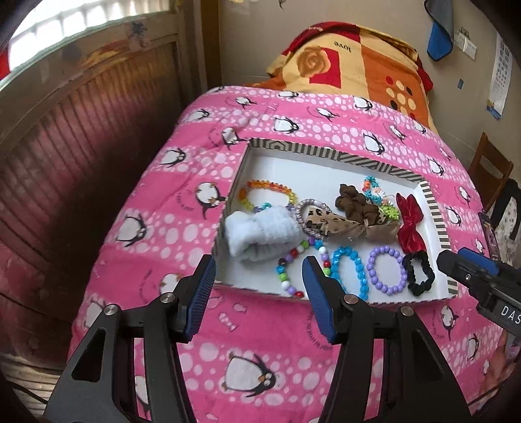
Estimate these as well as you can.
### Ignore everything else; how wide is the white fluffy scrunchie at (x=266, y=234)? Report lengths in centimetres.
The white fluffy scrunchie at (x=266, y=234) is roughly 5.2 centimetres across.

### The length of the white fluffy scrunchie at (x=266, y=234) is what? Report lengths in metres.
At its longest, the white fluffy scrunchie at (x=266, y=234) measures roughly 0.077 metres.

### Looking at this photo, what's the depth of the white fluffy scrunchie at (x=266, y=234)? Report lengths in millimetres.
The white fluffy scrunchie at (x=266, y=234) has a depth from the camera of 192 millimetres.

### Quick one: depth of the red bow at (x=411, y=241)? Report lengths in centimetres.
In this image, the depth of the red bow at (x=411, y=241) is roughly 22.3 centimetres.

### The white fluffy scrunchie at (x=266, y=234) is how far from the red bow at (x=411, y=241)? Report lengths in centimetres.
A string stretched from the red bow at (x=411, y=241) to the white fluffy scrunchie at (x=266, y=234) would measure 21.3 centimetres.

